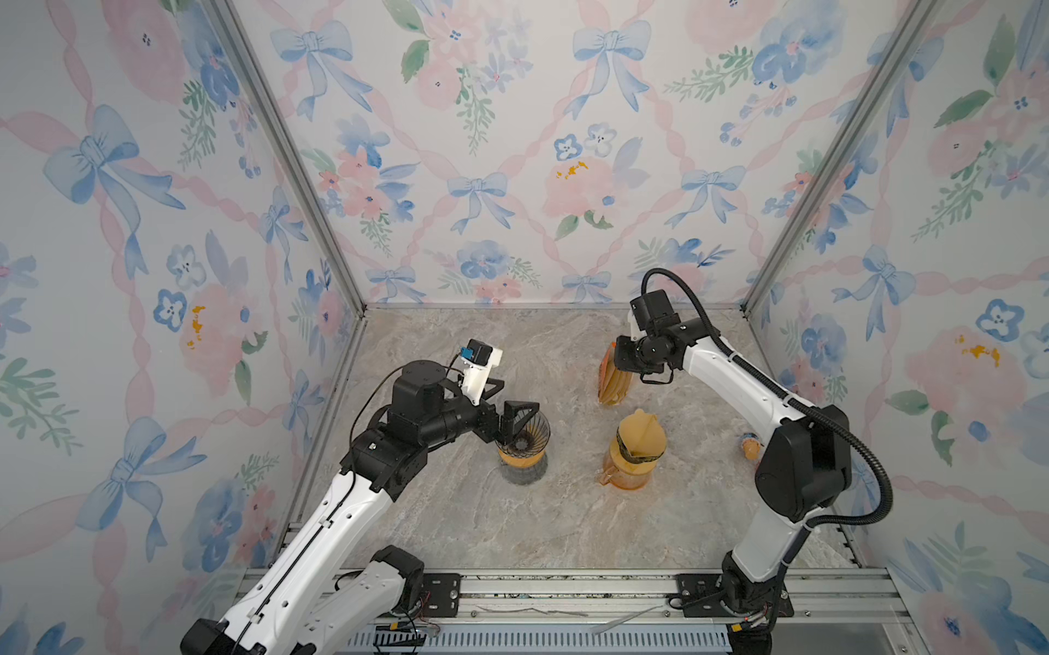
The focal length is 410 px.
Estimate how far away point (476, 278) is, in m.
1.212
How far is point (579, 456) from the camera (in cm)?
93.8
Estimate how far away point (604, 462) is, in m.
0.924
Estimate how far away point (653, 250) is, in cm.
114.6
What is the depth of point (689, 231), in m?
1.092
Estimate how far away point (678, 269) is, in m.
1.190
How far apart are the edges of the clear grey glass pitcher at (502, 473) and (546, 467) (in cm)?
9.6
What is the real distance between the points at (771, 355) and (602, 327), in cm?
50.2
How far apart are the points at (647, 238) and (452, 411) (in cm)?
78.8
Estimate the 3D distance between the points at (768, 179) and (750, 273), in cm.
29.9
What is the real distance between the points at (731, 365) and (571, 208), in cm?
63.2
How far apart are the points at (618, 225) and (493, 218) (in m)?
0.332
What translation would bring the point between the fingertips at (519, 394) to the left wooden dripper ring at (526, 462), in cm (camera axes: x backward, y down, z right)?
-11.8, 14.8, 1.1
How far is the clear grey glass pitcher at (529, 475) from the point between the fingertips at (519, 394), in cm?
25.1
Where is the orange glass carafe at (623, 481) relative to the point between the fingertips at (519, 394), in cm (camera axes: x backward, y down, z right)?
-19.7, 21.2, 22.1
